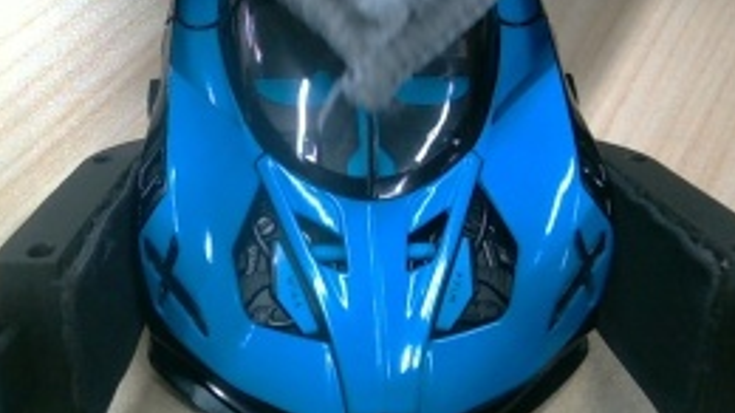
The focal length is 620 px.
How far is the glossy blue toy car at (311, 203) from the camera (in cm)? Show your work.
True span ≈ 6.1 cm
Opposite edges: (137, 178), (610, 246)
Span in the image = √((610 - 137)² + (246 - 178)²) = 478 px
Depth = focal length × true span / span in the image = 620 × 6.1 / 478 = 7.9 cm
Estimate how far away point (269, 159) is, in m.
0.080
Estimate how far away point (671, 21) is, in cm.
13.4
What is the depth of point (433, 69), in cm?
8.4
